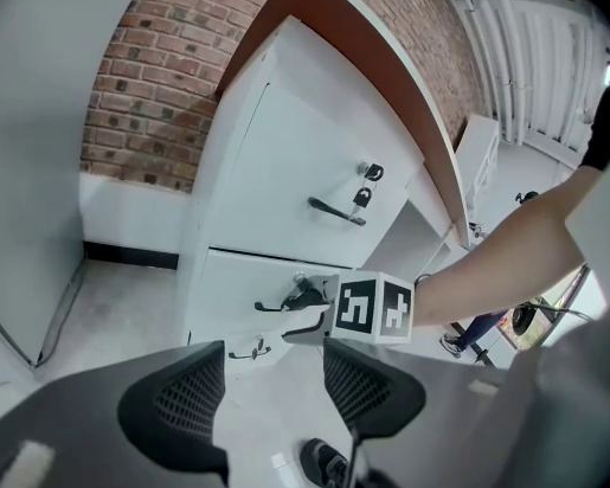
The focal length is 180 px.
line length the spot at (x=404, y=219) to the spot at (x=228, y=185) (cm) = 81.2
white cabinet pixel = (x=282, y=146)
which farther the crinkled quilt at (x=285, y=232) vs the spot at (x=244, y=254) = not in the image
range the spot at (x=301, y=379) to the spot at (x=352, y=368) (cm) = 66.3
